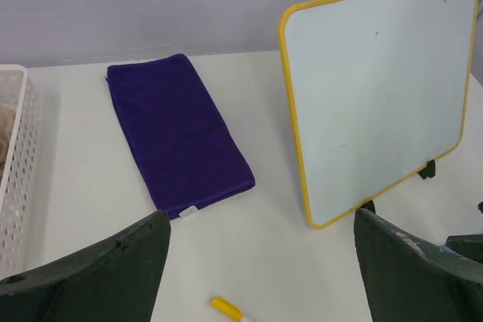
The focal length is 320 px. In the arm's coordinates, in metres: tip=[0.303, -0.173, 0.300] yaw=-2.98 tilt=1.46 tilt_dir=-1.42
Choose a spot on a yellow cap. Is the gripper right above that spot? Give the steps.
Yellow cap: pixel (219, 304)
Spot straight below the gripper: (229, 320)
Offset right in the picture ≈ -0.014 m
Offset up in the picture ≈ 0.015 m
Picture right, in the arm's axes = (cos(yaw), sin(yaw)) = (cos(-2.98), sin(-2.98)) = (-0.987, -0.161)
Picture up, in the arm's axes = (-sin(yaw), cos(yaw)) = (0.161, -0.987)
Move = offset right × picture right + offset up × picture up = -0.014 × (-0.987, -0.161) + 0.015 × (0.161, -0.987) = (0.016, -0.013) m
Target = tip + move = (0.303, -0.173) + (0.016, -0.013) = (0.319, -0.186) m
Distance to move = √(0.016² + (-0.013)²) = 0.021 m
Lined up (within 0.02 m)? 0.021 ≥ 0.02, so no
